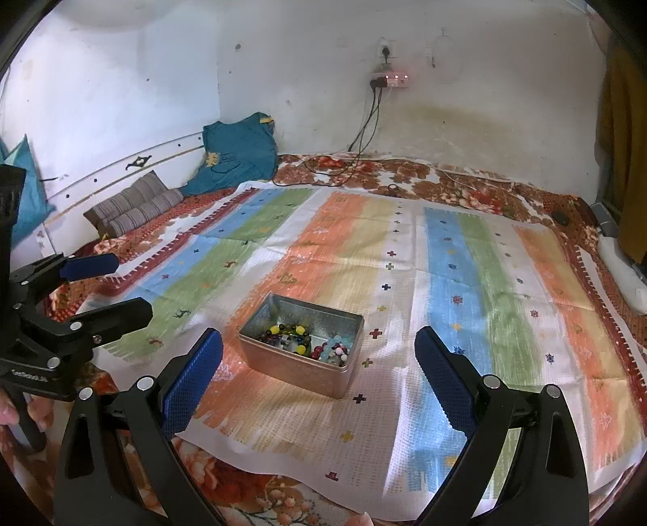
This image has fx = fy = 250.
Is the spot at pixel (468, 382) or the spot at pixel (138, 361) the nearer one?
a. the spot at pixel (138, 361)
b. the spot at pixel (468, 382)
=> b
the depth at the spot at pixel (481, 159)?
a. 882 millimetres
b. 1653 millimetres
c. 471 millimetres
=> a
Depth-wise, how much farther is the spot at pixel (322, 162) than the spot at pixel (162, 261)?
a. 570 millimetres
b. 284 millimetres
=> a
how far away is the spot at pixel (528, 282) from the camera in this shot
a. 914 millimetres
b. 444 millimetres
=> b
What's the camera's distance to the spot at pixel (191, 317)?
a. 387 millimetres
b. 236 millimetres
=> a
